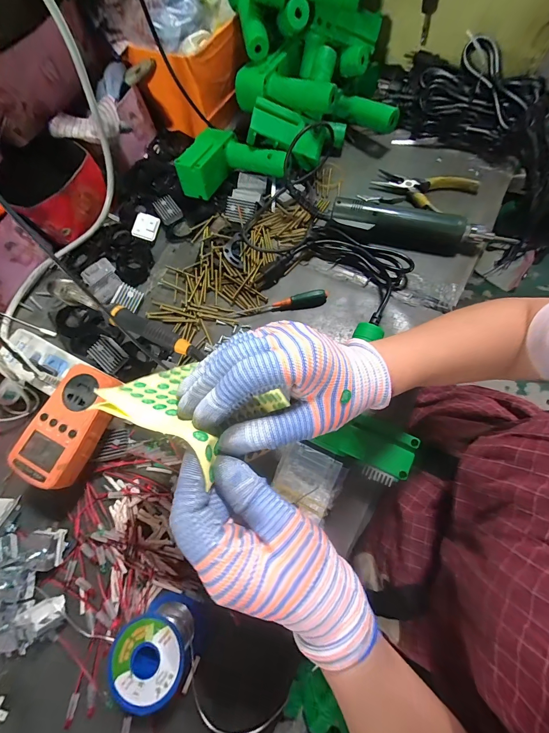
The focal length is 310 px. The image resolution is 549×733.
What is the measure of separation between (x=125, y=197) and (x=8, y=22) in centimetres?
29.0

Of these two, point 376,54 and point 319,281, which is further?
point 376,54

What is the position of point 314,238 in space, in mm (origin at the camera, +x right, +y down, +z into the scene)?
(59, -187, 454)

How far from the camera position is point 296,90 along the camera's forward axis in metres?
0.452

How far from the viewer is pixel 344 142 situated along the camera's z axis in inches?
20.87

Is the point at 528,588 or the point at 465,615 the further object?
the point at 465,615

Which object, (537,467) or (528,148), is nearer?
(537,467)

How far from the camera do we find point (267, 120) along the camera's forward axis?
18.09 inches

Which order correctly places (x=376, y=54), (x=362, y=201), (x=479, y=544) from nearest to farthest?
(x=479, y=544) → (x=362, y=201) → (x=376, y=54)

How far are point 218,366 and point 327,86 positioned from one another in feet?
1.557

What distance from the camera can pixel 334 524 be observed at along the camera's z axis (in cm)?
33.8

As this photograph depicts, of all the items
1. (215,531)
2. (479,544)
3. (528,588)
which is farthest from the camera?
(479,544)

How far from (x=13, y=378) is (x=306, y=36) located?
0.662 meters

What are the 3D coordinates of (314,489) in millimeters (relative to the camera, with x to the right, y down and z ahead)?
(42, 129, 327)

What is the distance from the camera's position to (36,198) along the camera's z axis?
57.2 cm

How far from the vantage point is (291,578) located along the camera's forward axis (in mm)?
163

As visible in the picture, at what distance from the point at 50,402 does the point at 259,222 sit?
1.211 ft

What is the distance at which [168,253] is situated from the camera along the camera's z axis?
0.491 metres

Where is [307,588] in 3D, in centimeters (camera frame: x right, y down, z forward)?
(1.8, 11.8, 16.5)

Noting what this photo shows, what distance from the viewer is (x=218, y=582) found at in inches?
6.07

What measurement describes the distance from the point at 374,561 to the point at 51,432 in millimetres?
439

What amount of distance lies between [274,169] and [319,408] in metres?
0.445

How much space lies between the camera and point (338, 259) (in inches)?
17.72
